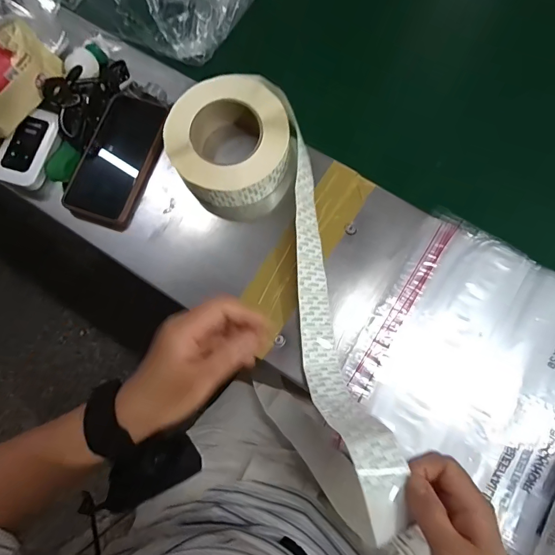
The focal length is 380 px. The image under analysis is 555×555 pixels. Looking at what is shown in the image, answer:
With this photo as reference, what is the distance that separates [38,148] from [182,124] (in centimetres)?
18.0

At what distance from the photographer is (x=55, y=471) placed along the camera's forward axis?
0.973ft

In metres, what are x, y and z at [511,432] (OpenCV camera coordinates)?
(0.234, 0.155, 0.351)

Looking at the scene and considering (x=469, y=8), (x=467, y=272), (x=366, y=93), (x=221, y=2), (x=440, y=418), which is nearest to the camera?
(x=440, y=418)

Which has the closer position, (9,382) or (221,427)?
(221,427)

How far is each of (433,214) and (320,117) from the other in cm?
86.5

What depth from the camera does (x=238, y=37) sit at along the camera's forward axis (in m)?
1.081

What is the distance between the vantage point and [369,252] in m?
0.425

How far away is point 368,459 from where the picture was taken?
0.275 metres

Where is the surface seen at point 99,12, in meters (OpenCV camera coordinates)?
(-0.231, -0.346, 0.534)

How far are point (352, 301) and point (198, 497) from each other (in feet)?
0.921

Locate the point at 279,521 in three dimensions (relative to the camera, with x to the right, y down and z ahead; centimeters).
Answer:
(0.3, 24.5, 35.7)

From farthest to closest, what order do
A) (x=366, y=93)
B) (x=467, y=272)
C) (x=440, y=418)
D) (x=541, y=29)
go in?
(x=366, y=93)
(x=541, y=29)
(x=467, y=272)
(x=440, y=418)

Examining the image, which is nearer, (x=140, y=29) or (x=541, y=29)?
(x=140, y=29)

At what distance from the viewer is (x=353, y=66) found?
112.9cm

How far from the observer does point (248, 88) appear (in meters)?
0.438

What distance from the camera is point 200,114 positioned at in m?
0.442

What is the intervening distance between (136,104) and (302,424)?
1.485 ft

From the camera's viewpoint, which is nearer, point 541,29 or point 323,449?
point 323,449

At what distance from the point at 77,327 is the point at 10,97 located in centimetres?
86.3

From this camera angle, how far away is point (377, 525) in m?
0.263

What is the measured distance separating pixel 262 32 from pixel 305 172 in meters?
0.884

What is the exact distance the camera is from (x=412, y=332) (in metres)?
0.387
